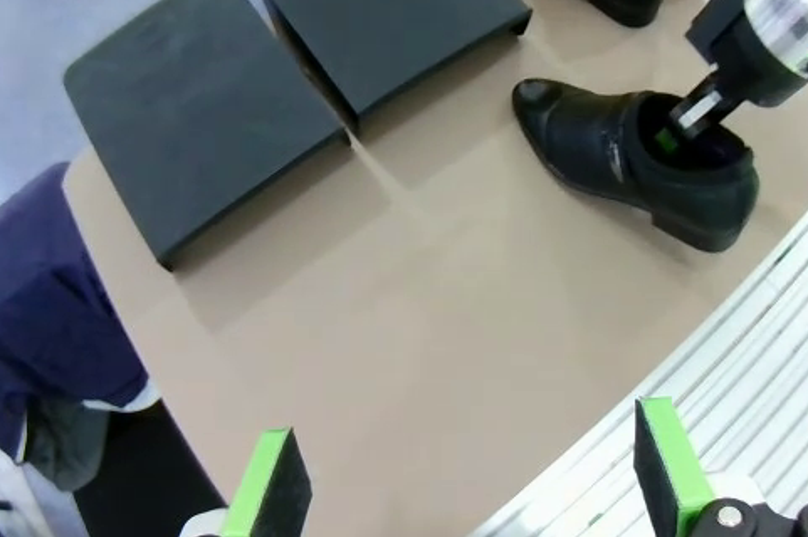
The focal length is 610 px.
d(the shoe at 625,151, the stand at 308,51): 319mm
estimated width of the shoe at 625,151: 104mm
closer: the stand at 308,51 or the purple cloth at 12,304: The stand
